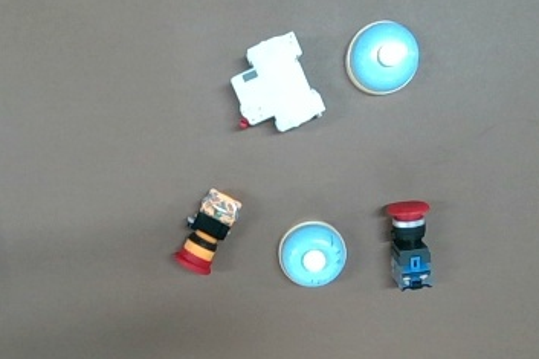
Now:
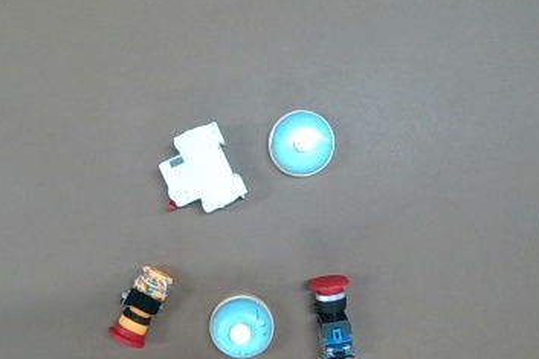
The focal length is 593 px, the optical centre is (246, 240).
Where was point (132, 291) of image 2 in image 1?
[199, 214]
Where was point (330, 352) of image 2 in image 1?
[406, 281]
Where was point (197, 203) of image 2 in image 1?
[271, 122]
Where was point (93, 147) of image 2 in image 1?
[157, 60]
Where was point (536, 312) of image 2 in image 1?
out of view
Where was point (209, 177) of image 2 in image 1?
[285, 93]
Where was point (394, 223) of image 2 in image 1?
[478, 146]
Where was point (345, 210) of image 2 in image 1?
[426, 131]
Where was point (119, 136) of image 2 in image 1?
[185, 48]
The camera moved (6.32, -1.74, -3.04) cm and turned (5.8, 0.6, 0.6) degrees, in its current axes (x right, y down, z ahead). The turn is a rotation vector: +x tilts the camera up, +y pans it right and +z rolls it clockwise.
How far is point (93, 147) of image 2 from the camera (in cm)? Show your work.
Same point in image 1: (157, 60)
Lens distortion: small
With the camera's turn undone = (157, 60) rotated by (-5.8, -0.6, -0.6) degrees = (151, 125)
Parallax in x = 151 - 93 = 58 px
Pixels from centre = 151 - 246 = -95 px
Depth = (focal length * move right - pixels from centre * move ahead) / parallax = (593 * 6.32 - (-95) * (-3.04)) / 58 = (3747.76 - 288.8) / 58 = 3458.96 / 58 = 59.6 cm
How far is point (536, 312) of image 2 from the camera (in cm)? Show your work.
Same point in image 1: out of view, so can't triangulate
Depth: about 59.7 cm
